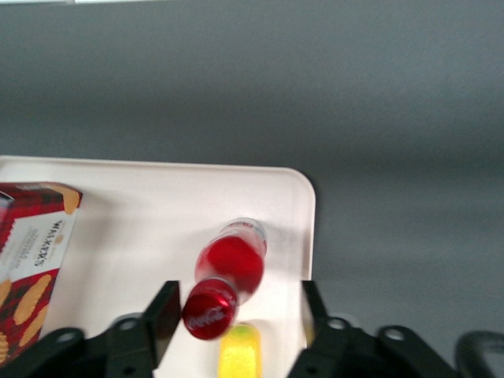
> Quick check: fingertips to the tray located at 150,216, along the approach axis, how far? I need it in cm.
18.8 centimeters
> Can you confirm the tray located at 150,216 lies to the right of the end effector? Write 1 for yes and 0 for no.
0
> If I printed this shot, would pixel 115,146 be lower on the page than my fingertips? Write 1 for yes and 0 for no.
0
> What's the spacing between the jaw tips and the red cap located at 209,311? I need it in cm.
1.6 centimeters
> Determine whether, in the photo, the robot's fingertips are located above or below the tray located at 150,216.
below
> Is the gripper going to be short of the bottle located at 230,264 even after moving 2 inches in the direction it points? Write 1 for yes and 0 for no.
0
